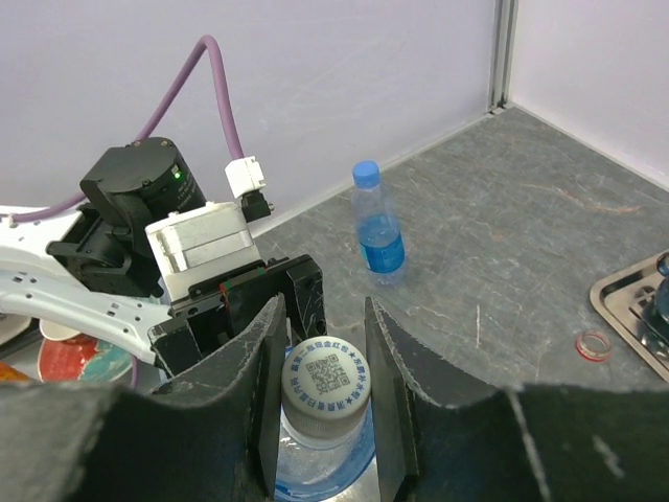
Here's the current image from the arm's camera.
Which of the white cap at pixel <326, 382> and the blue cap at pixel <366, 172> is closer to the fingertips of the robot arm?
The white cap
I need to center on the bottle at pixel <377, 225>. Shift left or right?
Right
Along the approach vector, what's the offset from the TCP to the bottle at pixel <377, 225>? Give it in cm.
Roughly 30.0 cm
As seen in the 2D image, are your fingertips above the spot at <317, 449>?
Yes
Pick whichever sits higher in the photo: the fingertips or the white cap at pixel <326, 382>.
The fingertips
